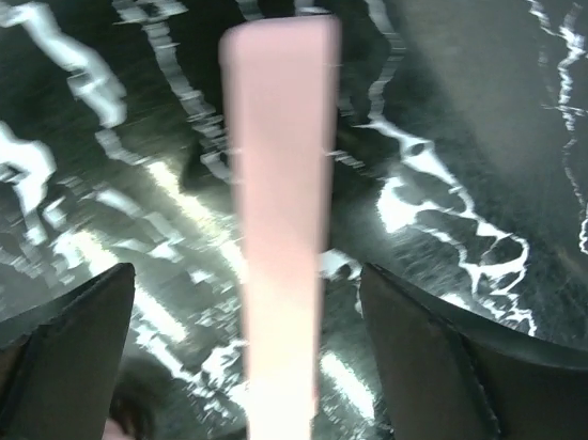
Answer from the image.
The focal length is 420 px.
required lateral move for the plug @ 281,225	right
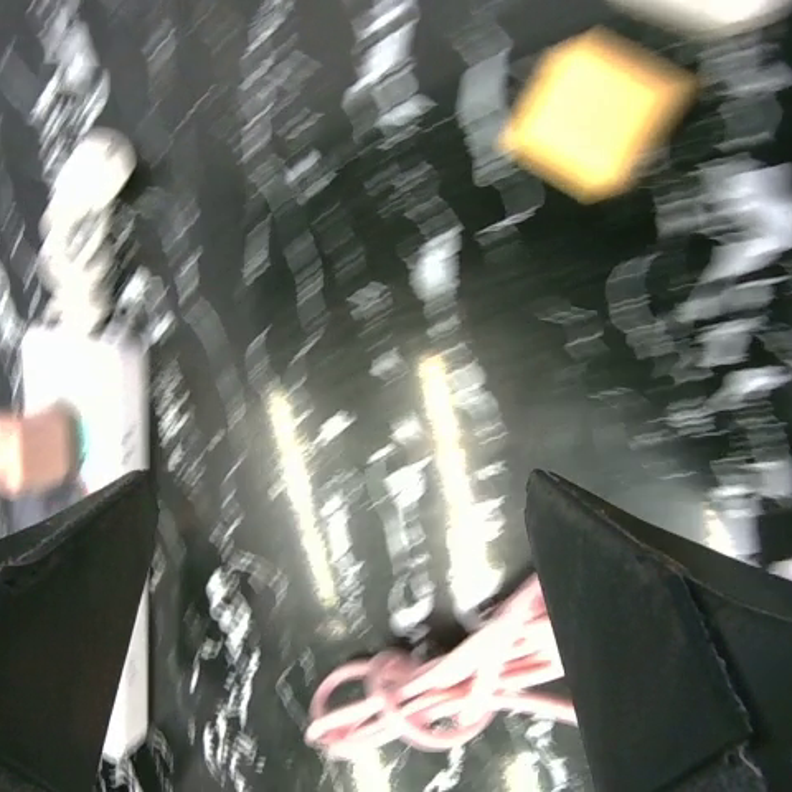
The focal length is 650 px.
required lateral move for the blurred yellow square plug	right
